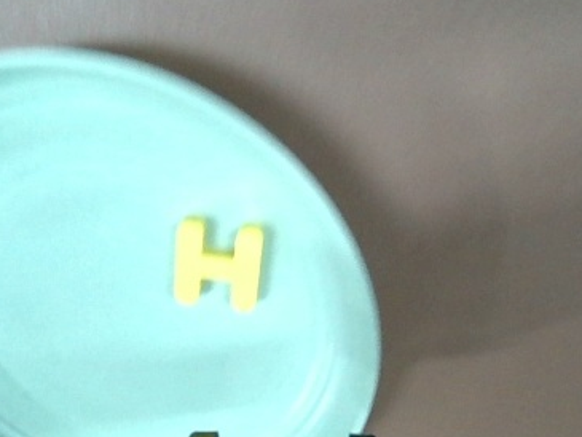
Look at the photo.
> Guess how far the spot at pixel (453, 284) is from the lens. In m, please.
Approximately 0.224 m.
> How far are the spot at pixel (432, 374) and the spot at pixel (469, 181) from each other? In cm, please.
Approximately 8.0 cm.
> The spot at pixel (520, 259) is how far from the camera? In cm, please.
Approximately 21.8 cm.
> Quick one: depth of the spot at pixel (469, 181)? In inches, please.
Approximately 8.2 in.
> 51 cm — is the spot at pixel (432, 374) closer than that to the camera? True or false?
True.
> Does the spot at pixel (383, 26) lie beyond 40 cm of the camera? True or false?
False.
